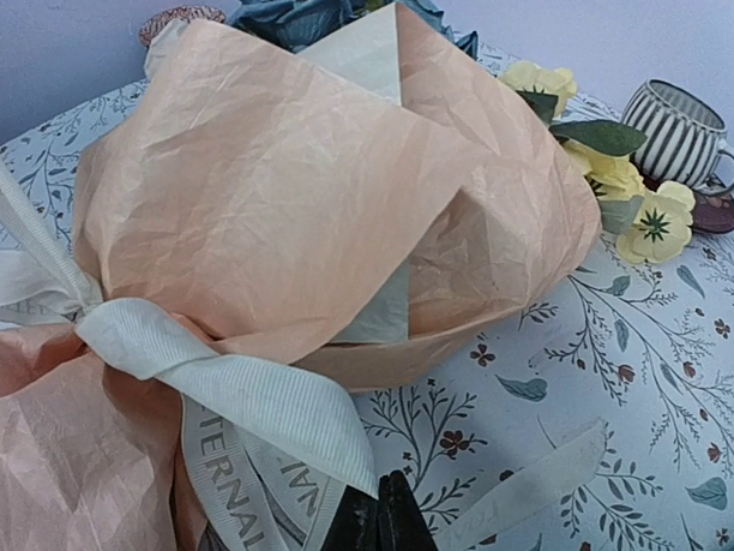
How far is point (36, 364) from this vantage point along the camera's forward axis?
3.98 inches

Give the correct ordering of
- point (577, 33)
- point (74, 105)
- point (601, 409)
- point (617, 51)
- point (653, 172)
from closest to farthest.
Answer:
1. point (601, 409)
2. point (653, 172)
3. point (617, 51)
4. point (577, 33)
5. point (74, 105)

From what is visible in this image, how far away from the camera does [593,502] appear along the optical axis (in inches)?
5.92

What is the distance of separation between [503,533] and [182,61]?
0.21 m

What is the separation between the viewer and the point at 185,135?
0.11m

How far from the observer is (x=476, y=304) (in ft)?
0.46

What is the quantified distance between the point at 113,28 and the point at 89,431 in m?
0.55

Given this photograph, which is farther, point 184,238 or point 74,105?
point 74,105

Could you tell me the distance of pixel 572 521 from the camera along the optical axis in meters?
0.15

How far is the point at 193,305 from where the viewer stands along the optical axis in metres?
0.12

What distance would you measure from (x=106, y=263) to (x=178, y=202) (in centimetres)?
3.3

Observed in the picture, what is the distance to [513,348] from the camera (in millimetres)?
205

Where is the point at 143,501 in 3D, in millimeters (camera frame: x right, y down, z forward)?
(-63, 63, 90)

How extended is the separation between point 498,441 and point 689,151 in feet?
0.92

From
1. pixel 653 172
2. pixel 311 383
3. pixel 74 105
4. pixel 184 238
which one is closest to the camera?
pixel 311 383

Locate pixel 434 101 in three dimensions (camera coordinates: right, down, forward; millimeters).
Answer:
(25, -64, 140)

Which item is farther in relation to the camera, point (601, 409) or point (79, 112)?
point (79, 112)

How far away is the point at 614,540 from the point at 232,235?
206 mm

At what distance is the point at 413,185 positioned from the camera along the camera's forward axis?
3.76 inches

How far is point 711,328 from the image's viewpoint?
21.3cm

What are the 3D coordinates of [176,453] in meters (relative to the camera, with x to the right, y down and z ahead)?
(-0.059, 0.055, 0.109)

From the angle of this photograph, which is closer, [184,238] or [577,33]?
[184,238]

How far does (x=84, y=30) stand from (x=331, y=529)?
0.60 metres
